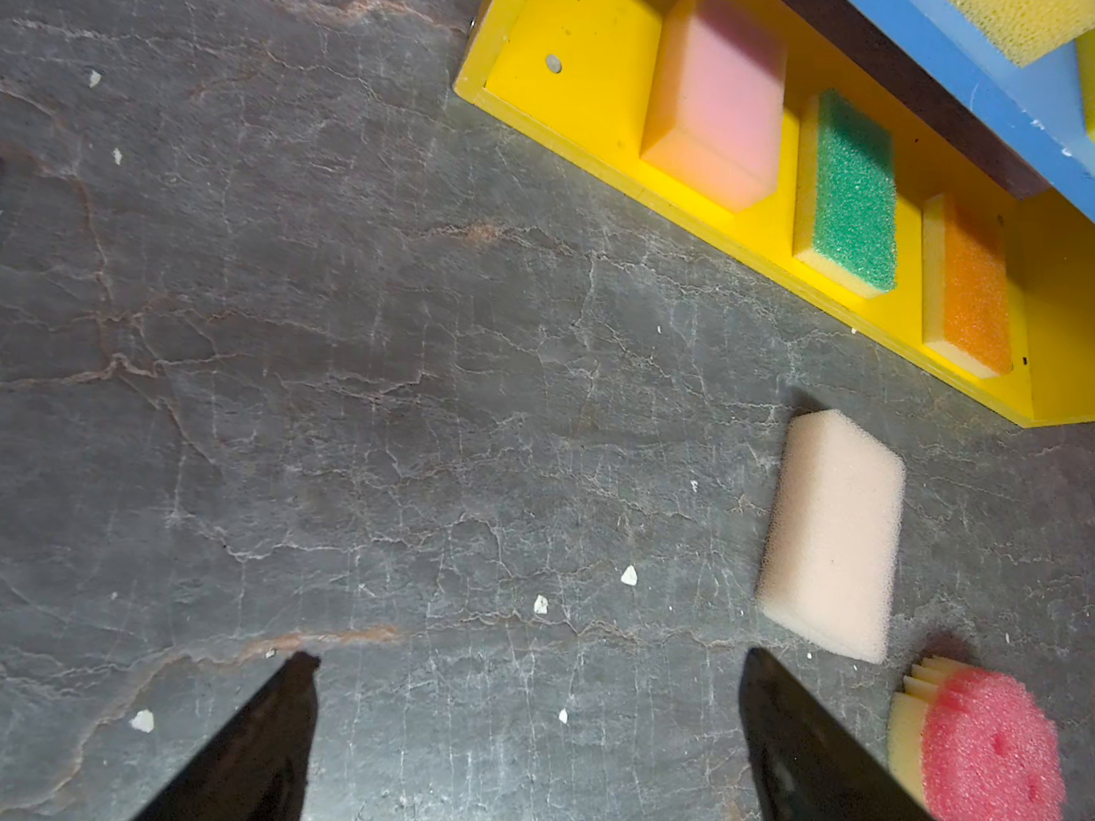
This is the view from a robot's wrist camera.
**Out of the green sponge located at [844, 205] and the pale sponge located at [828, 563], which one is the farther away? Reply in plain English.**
Of the green sponge located at [844, 205] and the pale sponge located at [828, 563], the one sitting further away is the green sponge.

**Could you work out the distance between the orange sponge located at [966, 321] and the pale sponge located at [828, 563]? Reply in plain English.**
Going straight from the orange sponge located at [966, 321] to the pale sponge located at [828, 563] covers 22.1 cm.

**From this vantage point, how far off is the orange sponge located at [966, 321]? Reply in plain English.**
From the viewpoint of this photo, the orange sponge located at [966, 321] is 37.9 cm away.

